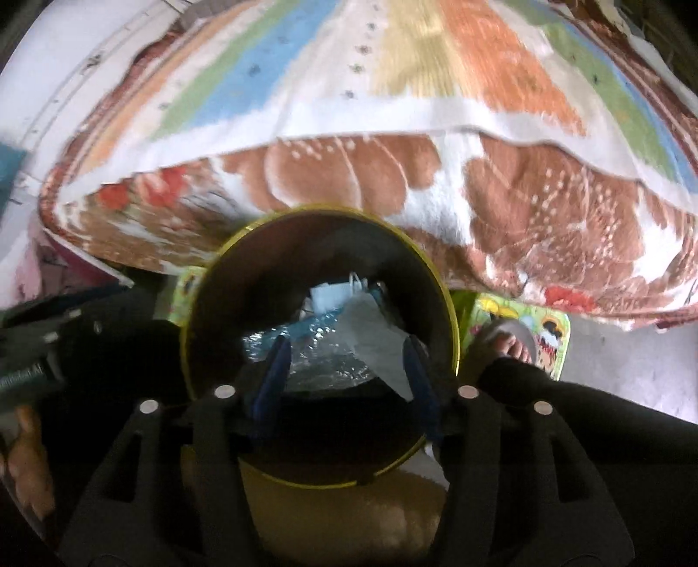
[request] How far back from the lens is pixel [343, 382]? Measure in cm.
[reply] 30.2 centimeters
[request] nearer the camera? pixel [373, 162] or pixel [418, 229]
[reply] Pixel [373, 162]
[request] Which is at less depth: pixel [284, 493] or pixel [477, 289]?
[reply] Pixel [284, 493]
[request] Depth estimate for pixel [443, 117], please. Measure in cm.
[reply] 17.1 centimeters
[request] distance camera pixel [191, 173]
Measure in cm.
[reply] 23.2 centimeters
